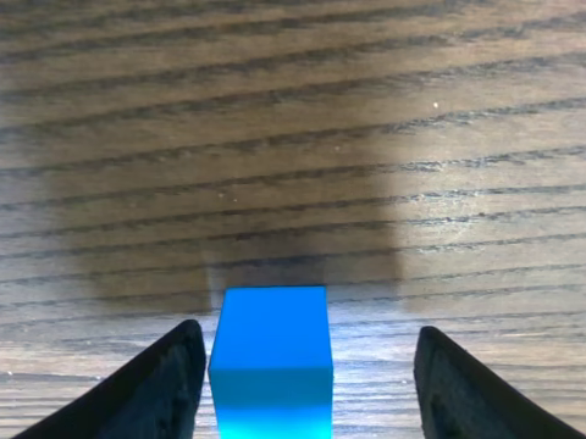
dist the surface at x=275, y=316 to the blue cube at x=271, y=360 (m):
0.013
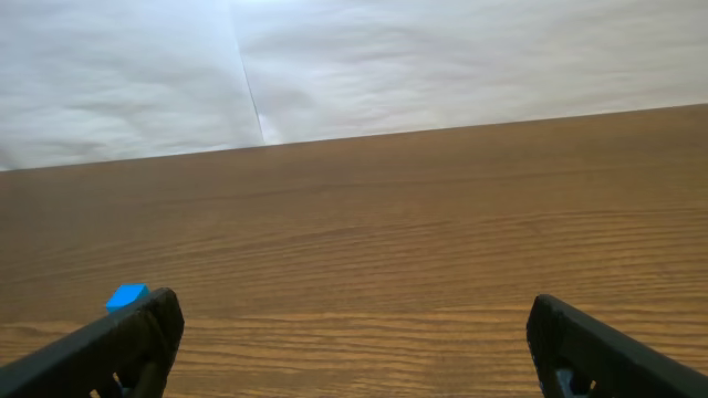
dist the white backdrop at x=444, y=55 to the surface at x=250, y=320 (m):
0.463
